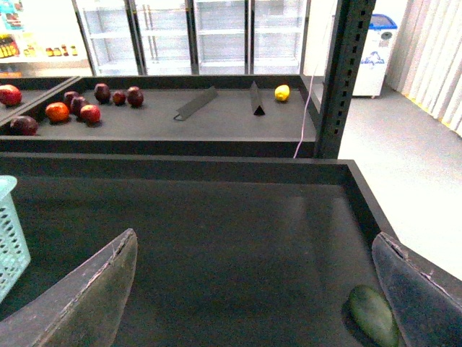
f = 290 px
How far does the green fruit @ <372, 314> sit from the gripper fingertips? about 447mm
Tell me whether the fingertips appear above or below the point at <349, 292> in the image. above
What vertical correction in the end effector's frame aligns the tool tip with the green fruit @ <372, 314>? 339mm down
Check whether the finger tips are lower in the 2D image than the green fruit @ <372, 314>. no
